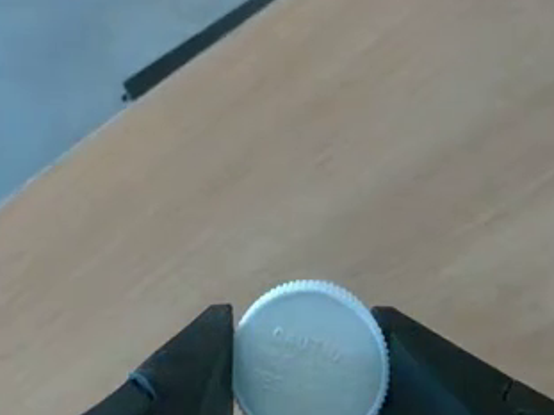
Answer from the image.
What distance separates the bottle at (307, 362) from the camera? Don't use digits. Nine centimetres.
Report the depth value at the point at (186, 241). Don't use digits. Seventeen centimetres.
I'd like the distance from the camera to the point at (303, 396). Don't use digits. Nine centimetres.
